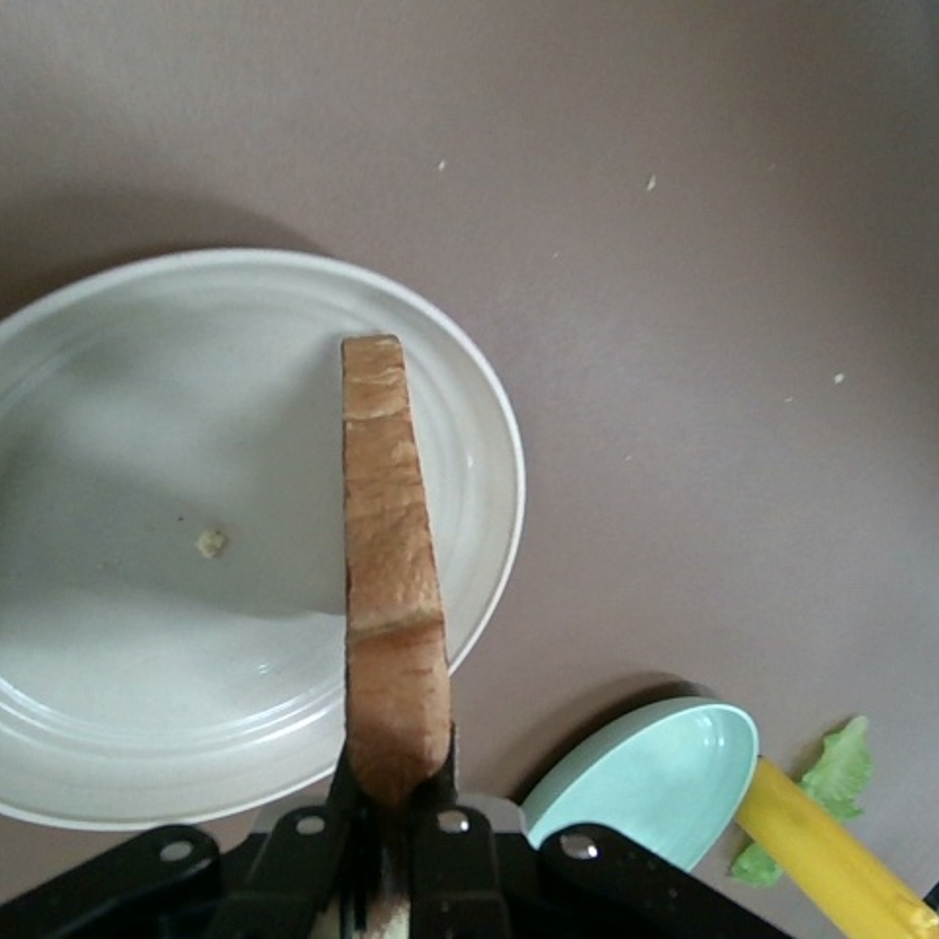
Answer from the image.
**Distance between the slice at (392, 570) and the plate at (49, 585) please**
12.7cm

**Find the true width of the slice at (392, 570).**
1.8cm

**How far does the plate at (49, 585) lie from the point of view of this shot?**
21.9cm

